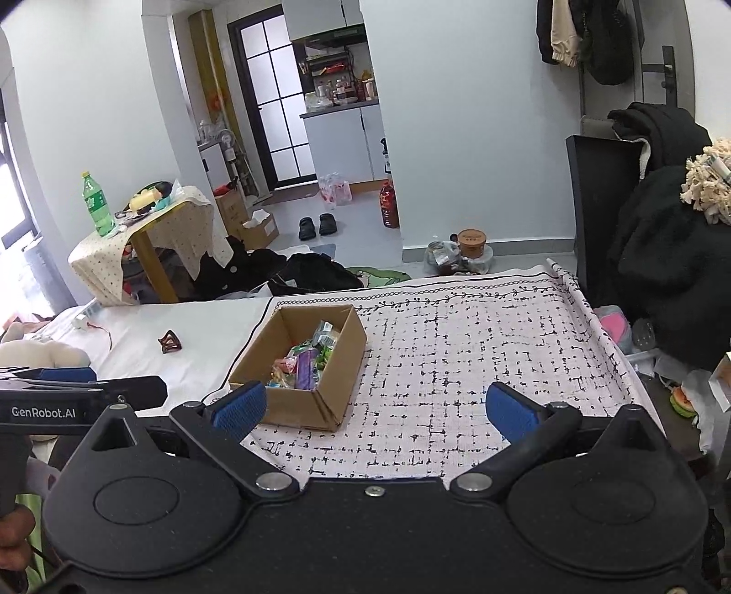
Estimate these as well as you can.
Question: Estimate how far from the lens the spot at (469, 76) is. Roughly is fine.
Answer: The camera is 117 cm from the spot at (469, 76).

Question: Which one's further back, the spot at (615, 114) or the spot at (489, 101)?
Answer: I think the spot at (489, 101).

Question: Would the spot at (575, 285) be more than 120 cm from the camera in this shot? (yes/no)
Answer: no

Question: Range to the spot at (457, 407)? Roughly is fine.
Answer: Close to 47 cm.

Question: What is the distance between the camera and the spot at (266, 165)? Roughly is fine.
Answer: Approximately 317 cm.

